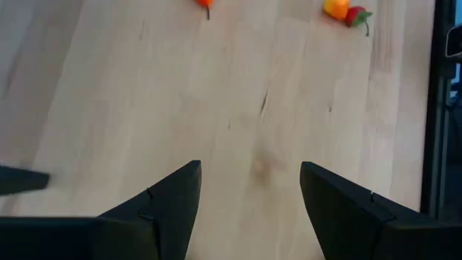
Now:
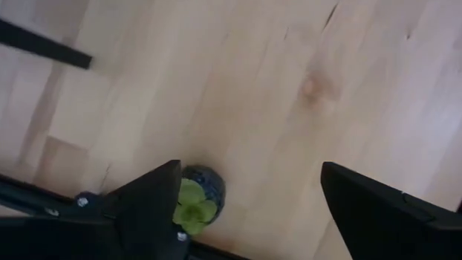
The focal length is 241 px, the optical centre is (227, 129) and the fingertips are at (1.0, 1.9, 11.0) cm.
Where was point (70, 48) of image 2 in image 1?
[27, 171]
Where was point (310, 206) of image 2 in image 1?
out of view
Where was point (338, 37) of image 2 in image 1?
[274, 119]
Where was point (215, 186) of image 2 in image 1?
out of view
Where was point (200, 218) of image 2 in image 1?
out of view
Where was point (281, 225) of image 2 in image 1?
out of view
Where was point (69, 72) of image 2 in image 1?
[24, 199]
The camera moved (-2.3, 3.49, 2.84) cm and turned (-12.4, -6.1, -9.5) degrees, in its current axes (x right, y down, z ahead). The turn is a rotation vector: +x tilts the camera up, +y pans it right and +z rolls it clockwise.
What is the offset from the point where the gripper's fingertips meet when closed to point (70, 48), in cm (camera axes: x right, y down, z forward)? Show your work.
Same point in image 1: (27, 171)
Lens distortion: small
Without the rotation = (27, 171) rotated by (12.4, 6.1, 9.5) degrees = (67, 88)
Shift in y = 88 - 48 = 40 px
Pixels from centre = 88 - 129 = -41 px
Depth = (focal length * move down - pixels from centre * move ahead) / shift = (241 * 3.49 - (-41) * 2.84) / 40 = (841.09 - (-116.44)) / 40 = 957.53 / 40 = 23.9 cm
Right of the camera ~ -15.8 cm
Down from the camera ~ -8.1 cm
From the fingertips = (right, down, depth) - fingertips = (-15.8, -8.1, 23.9) - (1.0, 1.9, 11.0) = (-16.8, -10.0, 12.9) cm
Between the fingers? no
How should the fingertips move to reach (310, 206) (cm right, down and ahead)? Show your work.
Same point in image 1: out of view, so can't triangulate
Estimated depth ~ 27.5 cm
Right of the camera = (x - centre x) * depth / focal length = (310 - 227) * 27.5 / 241 = 9.5 cm
Down from the camera = (y - centre y) * depth / focal length = (206 - 129) * 27.5 / 241 = 8.8 cm
From the fingertips = (right, down, depth) - fingertips = (9.5, 8.8, 27.5) - (1.0, 1.9, 11.0) = (8.5, 6.9, 16.5) cm
Between the fingers? no
